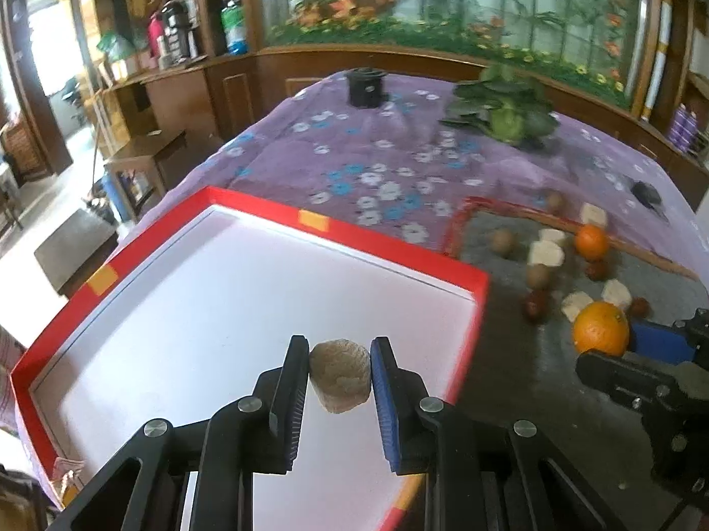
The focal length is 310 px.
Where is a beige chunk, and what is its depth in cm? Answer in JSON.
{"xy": [340, 363], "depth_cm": 11.7}
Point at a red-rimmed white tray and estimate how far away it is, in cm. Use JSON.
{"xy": [174, 329], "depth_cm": 19.7}
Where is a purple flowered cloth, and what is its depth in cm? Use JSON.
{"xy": [388, 169], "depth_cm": 33.7}
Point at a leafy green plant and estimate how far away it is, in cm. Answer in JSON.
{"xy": [506, 105], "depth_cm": 34.9}
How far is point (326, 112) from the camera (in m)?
0.460
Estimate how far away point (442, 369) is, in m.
0.173
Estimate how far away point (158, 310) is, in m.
0.209
